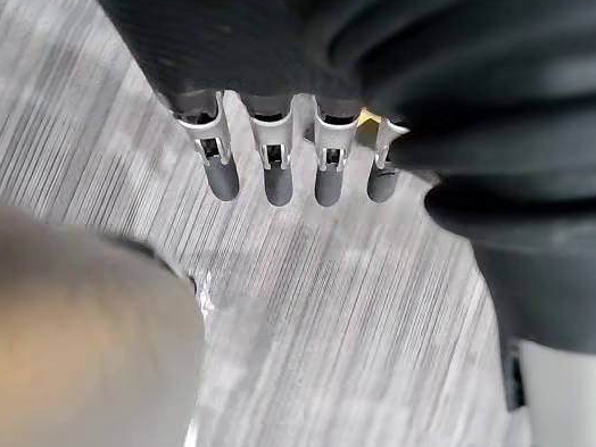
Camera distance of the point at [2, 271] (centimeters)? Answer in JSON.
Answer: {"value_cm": 10}
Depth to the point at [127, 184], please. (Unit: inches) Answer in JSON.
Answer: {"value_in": 21}
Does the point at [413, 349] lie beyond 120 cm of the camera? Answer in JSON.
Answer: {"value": false}
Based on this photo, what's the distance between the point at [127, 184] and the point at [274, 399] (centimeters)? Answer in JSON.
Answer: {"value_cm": 43}
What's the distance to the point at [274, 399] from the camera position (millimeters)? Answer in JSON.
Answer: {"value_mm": 592}
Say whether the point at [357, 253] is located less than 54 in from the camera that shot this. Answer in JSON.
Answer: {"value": true}
